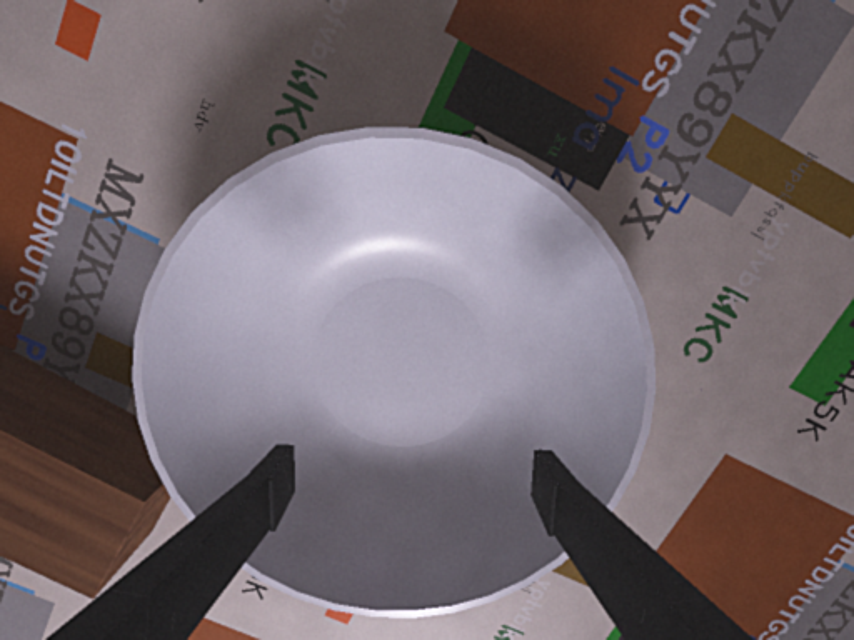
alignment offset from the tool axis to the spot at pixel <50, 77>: left 0.14 meters and up 0.13 meters
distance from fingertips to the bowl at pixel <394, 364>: 0.06 meters
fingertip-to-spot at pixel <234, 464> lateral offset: left 0.07 meters
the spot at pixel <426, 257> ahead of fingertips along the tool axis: 0.06 meters
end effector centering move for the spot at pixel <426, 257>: right 0.00 meters and up 0.06 meters
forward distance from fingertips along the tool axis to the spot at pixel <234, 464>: 0.04 meters
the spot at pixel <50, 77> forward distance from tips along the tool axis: 0.06 meters
